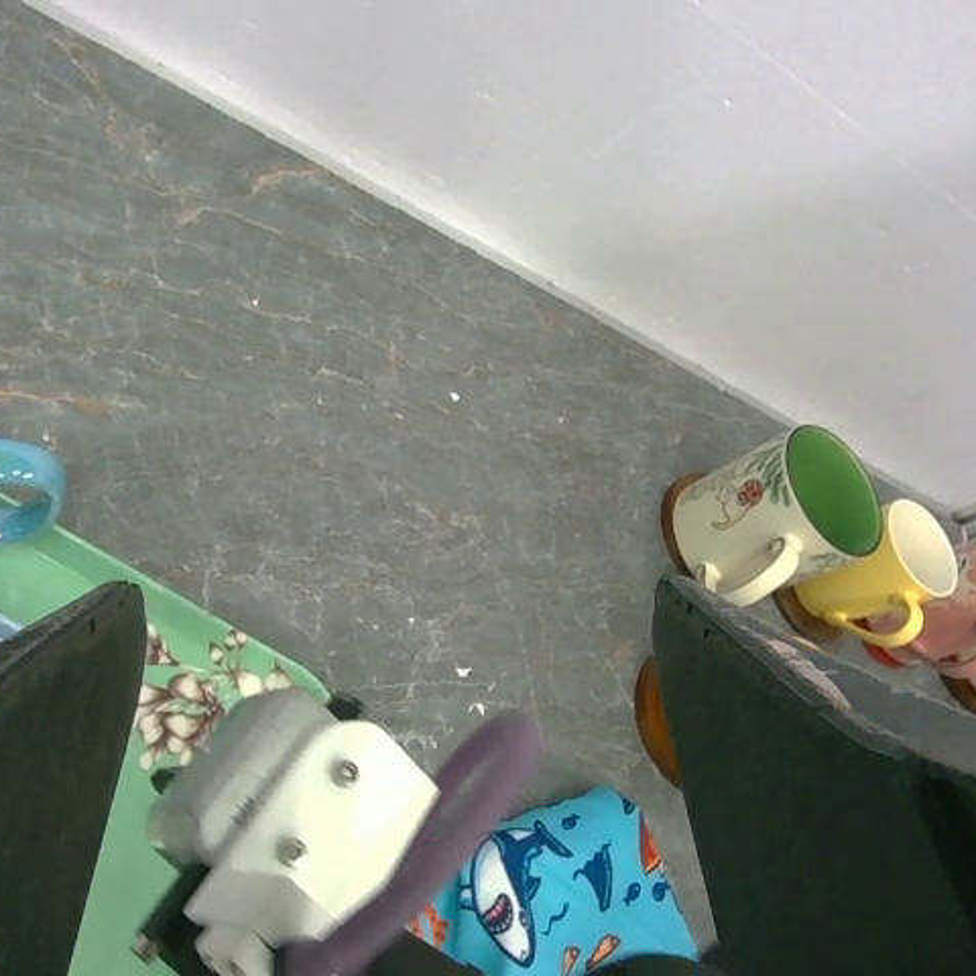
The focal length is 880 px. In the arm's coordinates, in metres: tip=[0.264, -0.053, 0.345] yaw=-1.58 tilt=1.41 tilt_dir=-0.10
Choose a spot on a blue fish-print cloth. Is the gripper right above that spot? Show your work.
Blue fish-print cloth: pixel (556, 905)
Where the gripper would land: (51, 834)
Offset right in the image ≈ 0.258 m
Offset up in the image ≈ -0.026 m
Image right, in the arm's axes = (cos(yaw), sin(yaw)) = (cos(-1.58), sin(-1.58)) = (-0.009, -1.000)
Image up, in the arm's axes = (-sin(yaw), cos(yaw)) = (1.000, -0.009)
Move = offset right · image right + offset up · image up = 0.258 · (-0.009, -1.000) + (-0.026) · (1.000, -0.009) = (-0.028, -0.258) m
Target = tip + move = (0.264, -0.053) + (-0.028, -0.258) = (0.236, -0.311) m
Length of the move = √((-0.028)² + (-0.258)²) = 0.260 m
Lined up (within 0.02 m)? 0.260 ≥ 0.02, so no
